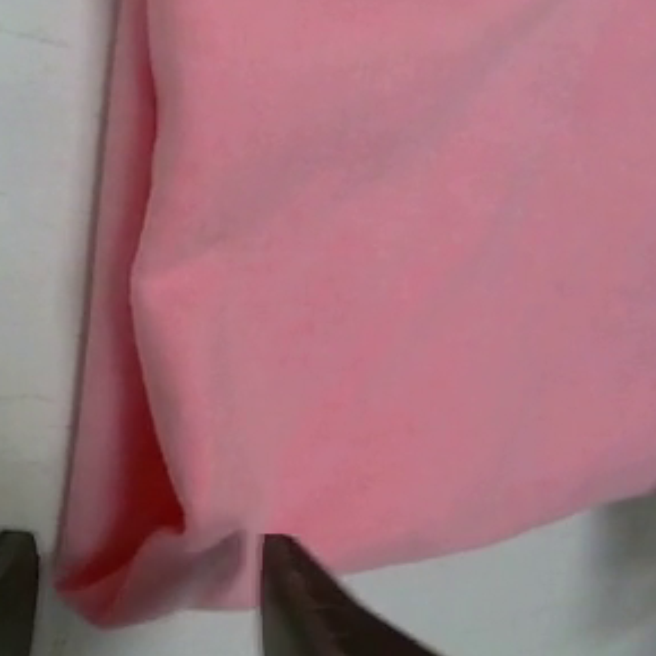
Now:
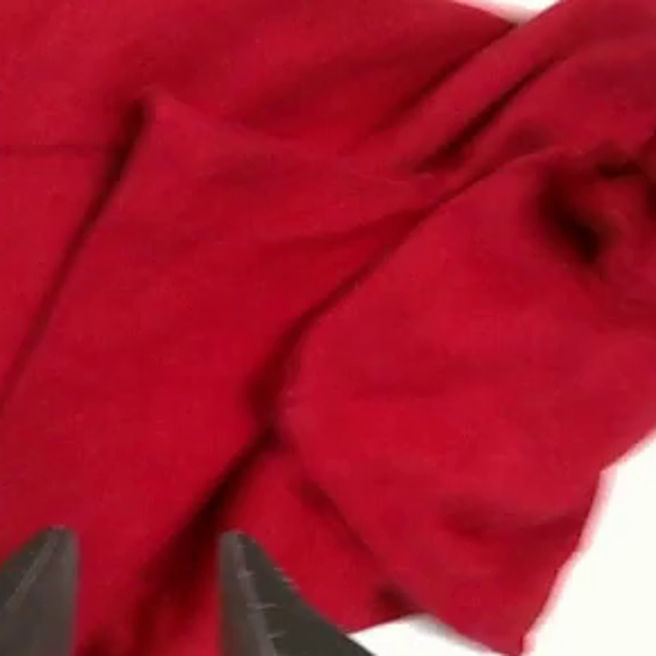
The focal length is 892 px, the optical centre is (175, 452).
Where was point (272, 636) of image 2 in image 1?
on the gripper
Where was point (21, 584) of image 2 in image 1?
on the gripper
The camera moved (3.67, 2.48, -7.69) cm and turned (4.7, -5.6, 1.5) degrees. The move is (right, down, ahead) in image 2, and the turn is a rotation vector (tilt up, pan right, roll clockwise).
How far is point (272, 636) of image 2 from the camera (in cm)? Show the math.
Match in image 1: it moves with the camera, so can't triangulate
Depth by eye ≈ 9.6 cm
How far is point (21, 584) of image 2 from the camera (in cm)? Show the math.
Match in image 1: it moves with the camera, so can't triangulate
Depth by eye ≈ 11.5 cm
